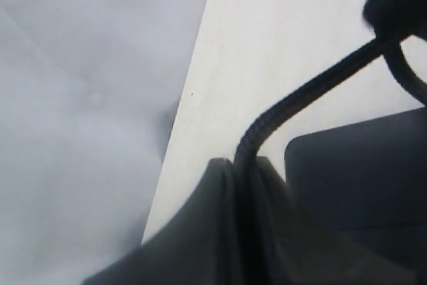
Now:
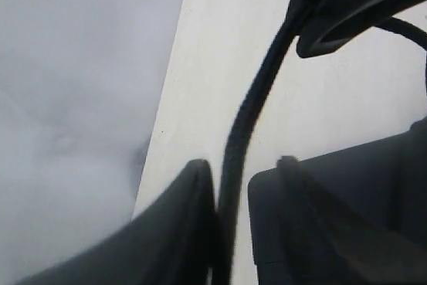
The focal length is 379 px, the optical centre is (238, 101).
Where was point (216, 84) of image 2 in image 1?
[251, 46]
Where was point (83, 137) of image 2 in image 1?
[111, 94]
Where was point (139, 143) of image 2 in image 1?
[167, 104]
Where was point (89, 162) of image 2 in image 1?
[117, 121]
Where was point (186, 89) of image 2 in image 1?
[218, 50]
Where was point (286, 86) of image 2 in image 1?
[329, 47]
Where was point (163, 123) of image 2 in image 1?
[193, 85]
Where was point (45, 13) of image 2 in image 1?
out of view
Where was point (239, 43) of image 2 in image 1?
[278, 1]
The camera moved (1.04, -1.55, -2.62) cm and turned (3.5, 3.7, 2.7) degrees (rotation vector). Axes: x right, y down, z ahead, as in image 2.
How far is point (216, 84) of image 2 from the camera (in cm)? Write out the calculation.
In image 1: (251, 46)
Lens distortion: small
With the camera's turn undone = (251, 46) rotated by (-3.5, -3.7, -2.7) degrees = (224, 69)
Disparity in y = 69 - 84 = -15 px
Pixels from centre = 69 - 101 = -32 px
Depth = (focal length * move down - pixels from centre * move ahead) / disparity = (379 * (-1.55) - (-32) * (-2.62)) / (-15) = (-587.45 - 83.84) / (-15) = -671.29 / (-15) = 44.8 cm
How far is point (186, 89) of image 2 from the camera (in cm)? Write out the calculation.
In image 1: (218, 50)
Lens distortion: small
With the camera's turn undone = (218, 50) rotated by (-3.5, -3.7, -2.7) degrees = (192, 75)
Disparity in y = 75 - 89 = -14 px
Pixels from centre = 75 - 101 = -26 px
Depth = (focal length * move down - pixels from centre * move ahead) / disparity = (379 * (-1.55) - (-26) * (-2.62)) / (-14) = (-587.45 - 68.12) / (-14) = -655.57 / (-14) = 46.8 cm
